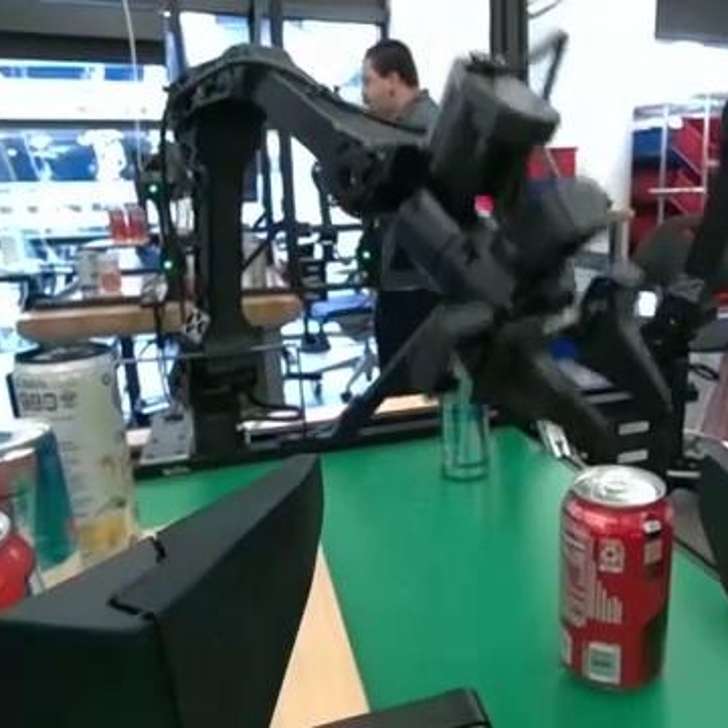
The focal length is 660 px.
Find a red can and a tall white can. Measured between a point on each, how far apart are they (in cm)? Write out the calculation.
Red can: at (617, 514), depth ≈ 37.2 cm
Tall white can: at (65, 375), depth ≈ 39.6 cm
Difference in the image plane ≈ 33.9 cm
Depth difference = 39.6 - 37.2 = 2.4 cm
Total distance = sqrt(difference in the image plane^2 + depth difference^2) = sqrt(33.9^2 + 2.4^2) = 34.0 cm
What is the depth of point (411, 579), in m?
0.526
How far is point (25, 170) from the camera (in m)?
3.516
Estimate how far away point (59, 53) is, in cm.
355.7
